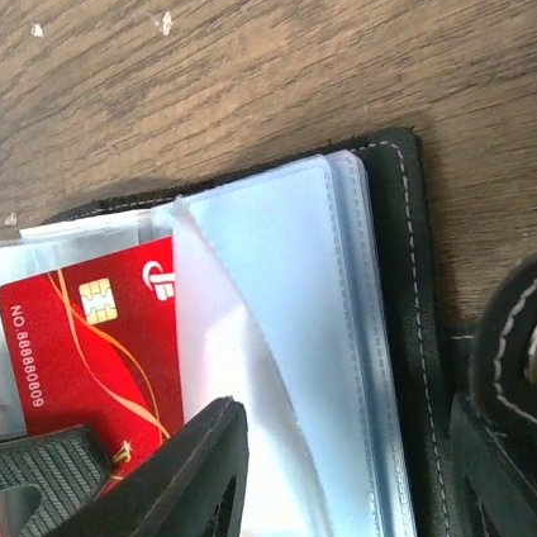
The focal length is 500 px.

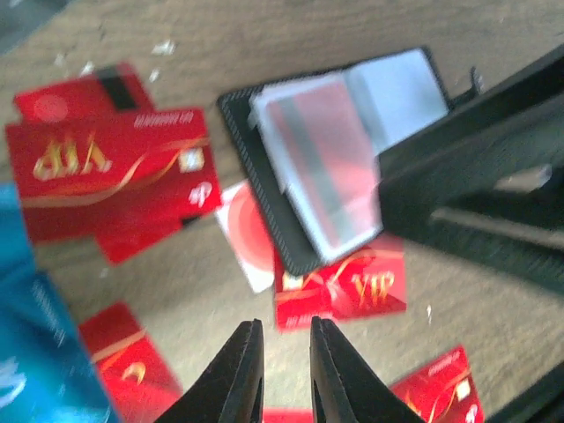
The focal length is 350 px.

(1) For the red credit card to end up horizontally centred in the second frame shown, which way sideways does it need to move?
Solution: right
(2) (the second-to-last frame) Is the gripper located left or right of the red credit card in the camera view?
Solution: right
